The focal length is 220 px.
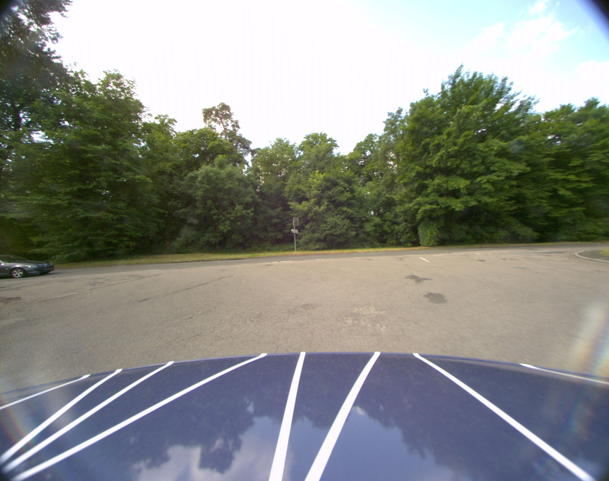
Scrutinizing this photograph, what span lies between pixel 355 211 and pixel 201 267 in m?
20.9

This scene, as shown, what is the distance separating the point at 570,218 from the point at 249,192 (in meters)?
39.9

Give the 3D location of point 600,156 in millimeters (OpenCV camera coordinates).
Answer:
(30356, -8611, 22791)

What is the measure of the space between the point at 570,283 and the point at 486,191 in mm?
18442

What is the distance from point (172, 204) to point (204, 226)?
5.53m

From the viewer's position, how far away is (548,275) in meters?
8.37

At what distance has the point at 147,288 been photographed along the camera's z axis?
881 cm

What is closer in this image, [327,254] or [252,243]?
[327,254]

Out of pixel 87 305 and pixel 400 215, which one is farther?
pixel 400 215

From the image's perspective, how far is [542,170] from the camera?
26663 millimetres

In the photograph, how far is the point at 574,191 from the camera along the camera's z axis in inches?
1039

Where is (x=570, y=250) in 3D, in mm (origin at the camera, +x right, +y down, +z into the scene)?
(22719, 896, 18915)

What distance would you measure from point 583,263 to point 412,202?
20050mm

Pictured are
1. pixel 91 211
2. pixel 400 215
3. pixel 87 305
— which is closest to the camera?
pixel 87 305

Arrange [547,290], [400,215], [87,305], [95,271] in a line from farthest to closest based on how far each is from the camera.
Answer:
[400,215] > [95,271] > [87,305] > [547,290]

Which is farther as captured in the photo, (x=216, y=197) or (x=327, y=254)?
(x=216, y=197)

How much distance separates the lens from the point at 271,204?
3278 cm

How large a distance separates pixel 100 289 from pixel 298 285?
8.66 m

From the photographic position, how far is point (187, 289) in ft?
27.1

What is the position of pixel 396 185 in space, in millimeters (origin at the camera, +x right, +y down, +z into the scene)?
(13034, -7698, 31195)

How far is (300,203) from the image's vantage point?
106ft

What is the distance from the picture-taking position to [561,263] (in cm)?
1142

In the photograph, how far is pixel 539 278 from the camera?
25.4ft
